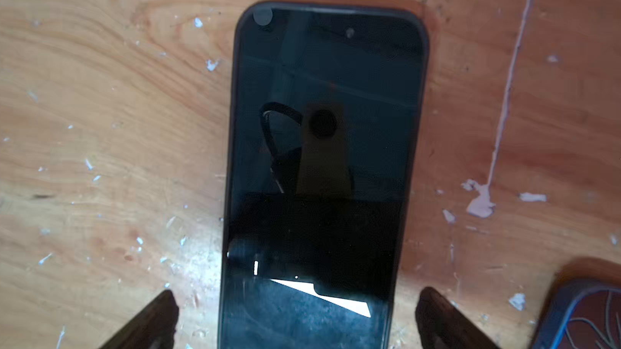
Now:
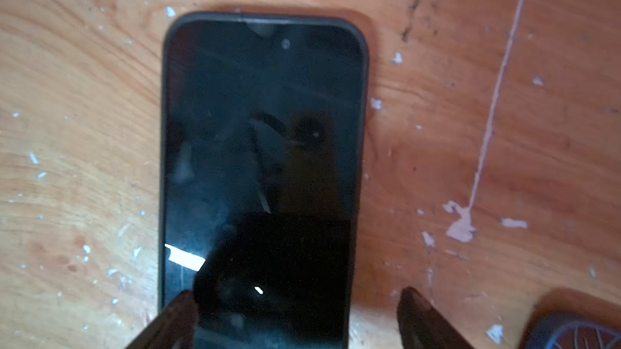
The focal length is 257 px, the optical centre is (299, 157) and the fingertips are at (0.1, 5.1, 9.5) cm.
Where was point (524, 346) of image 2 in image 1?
[545, 311]
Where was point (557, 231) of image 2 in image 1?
[576, 203]
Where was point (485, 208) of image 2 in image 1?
[503, 184]
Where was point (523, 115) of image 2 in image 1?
[538, 93]
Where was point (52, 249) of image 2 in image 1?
[110, 242]
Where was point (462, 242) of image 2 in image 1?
[482, 217]
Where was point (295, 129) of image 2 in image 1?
[315, 120]
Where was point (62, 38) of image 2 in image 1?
[105, 55]
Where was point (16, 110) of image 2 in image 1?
[71, 122]
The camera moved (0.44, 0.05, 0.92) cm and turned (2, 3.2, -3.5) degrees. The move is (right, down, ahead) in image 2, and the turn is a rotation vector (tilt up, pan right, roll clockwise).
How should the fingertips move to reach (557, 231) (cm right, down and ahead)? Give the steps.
Match in image 1: (576, 203)
Lens distortion: small, but non-square pixels can throw off triangulation
Depth by eye ≈ 10.3 cm
Right of the camera ≈ 10.4 cm
Down from the camera ≈ 2.8 cm
From the fingertips = (right, down, depth) - fingertips = (10.4, 2.8, 10.3) - (0.1, 5.1, 9.5) = (10.3, -2.3, 0.8) cm
Between the fingers? no
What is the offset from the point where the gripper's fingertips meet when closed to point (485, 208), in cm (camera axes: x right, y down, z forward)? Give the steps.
Match in image 1: (503, 184)
Lens distortion: small
Without the rotation = (503, 184) rotated by (-2, -3.2, 3.5) degrees = (479, 203)
Disparity in x = 479 - 485 = -6 px, too small to triangulate
Depth by eye ≈ 10.3 cm
Right of the camera ≈ 7.5 cm
Down from the camera ≈ 1.9 cm
From the fingertips = (right, down, depth) - fingertips = (7.5, 1.9, 10.3) - (0.1, 5.1, 9.5) = (7.4, -3.2, 0.8) cm
Between the fingers? no
